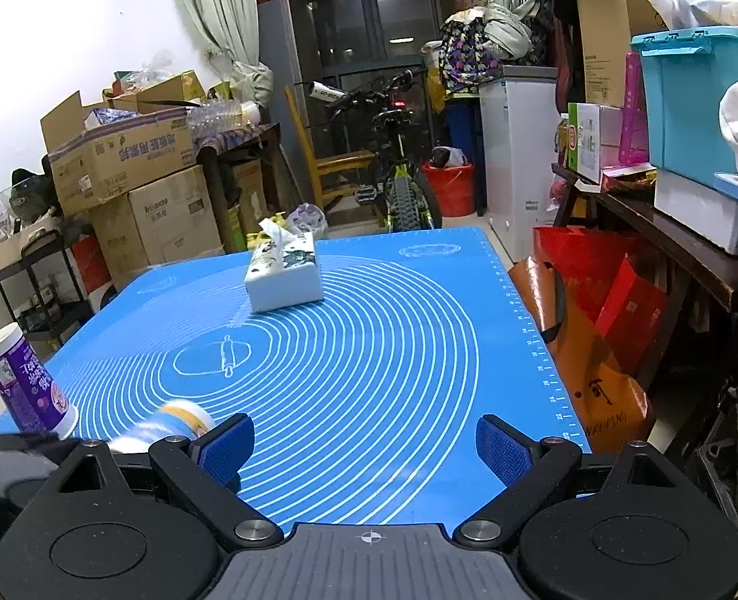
Input: Find the depth of the spot at (338, 374).
A: 56.6 cm
B: 32.6 cm
C: 98.3 cm
D: 18.8 cm
Output: B
Input: Pick the nearer of the spot at (186, 493) and the spot at (227, 129).
A: the spot at (227, 129)
B: the spot at (186, 493)
Output: B
Input: Which one is closer up, the spot at (642, 188) or the spot at (224, 342)?
A: the spot at (224, 342)
B: the spot at (642, 188)
Output: A
Input: What distance separates the spot at (162, 469) from the camera?
A: 6.9 cm
B: 4.8 cm
Output: A
Input: How far does the camera sit from the spot at (187, 34)?
A: 159.1 cm
B: 344.3 cm
Output: A
